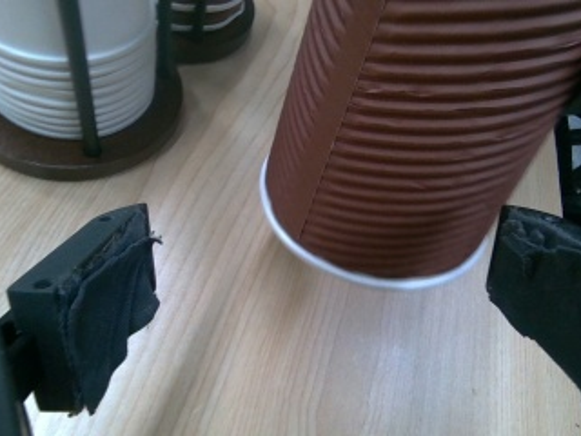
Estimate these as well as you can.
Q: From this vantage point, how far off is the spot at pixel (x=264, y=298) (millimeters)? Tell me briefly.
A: Along the camera's viewing axis, the spot at pixel (x=264, y=298) is 183 mm out.
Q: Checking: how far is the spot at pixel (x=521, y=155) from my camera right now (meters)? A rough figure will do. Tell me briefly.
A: The camera sees the spot at pixel (x=521, y=155) at a depth of 0.10 m.
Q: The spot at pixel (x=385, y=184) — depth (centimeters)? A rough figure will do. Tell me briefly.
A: The depth of the spot at pixel (x=385, y=184) is 10 cm.
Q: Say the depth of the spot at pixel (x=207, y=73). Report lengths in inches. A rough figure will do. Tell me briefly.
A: The distance from the camera to the spot at pixel (x=207, y=73) is 10 in.
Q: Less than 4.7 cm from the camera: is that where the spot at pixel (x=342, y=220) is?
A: no
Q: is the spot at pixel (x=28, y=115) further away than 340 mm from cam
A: no
